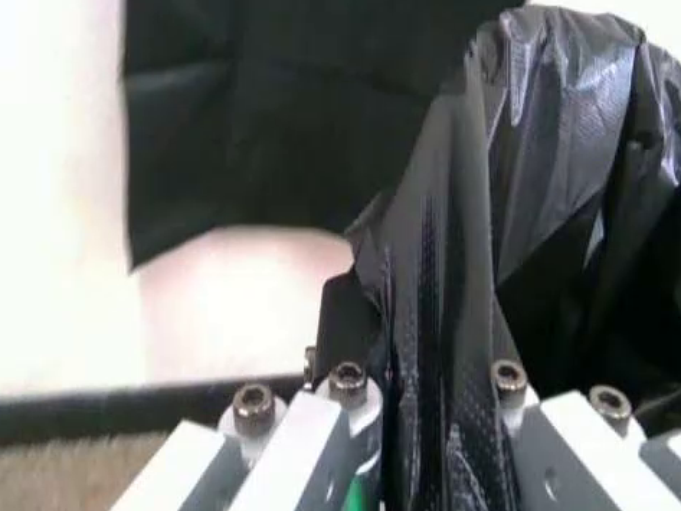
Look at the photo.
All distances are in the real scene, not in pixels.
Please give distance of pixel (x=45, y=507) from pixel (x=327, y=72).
The Euclidean distance from pixel (x=45, y=507) to pixel (x=327, y=72) measures 39.9 cm.

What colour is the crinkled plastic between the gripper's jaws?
Black

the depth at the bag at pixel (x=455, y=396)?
The distance from the camera to the bag at pixel (x=455, y=396) is 9.3 cm.

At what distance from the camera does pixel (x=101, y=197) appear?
Looking through the camera, pixel (x=101, y=197) is about 38.5 cm away.

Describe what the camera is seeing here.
Shiny, crinkled plastic hangs between the jaws of a gripper at the bottom of the view. Behind it, a flat dark sheet or panel shows against a bright, pale background. A dark strip and a patch of tan surface are visible at the lower left.

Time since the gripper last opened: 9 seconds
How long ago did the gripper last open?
The gripper last opened 9 seconds ago.

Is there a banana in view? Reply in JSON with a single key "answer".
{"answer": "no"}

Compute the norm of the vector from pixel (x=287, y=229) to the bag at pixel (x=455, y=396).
A straight line from pixel (x=287, y=229) to the bag at pixel (x=455, y=396) would be 35.8 cm long.

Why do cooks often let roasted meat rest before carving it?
Resting helps the meat hold on to more of its juices when it is cut.

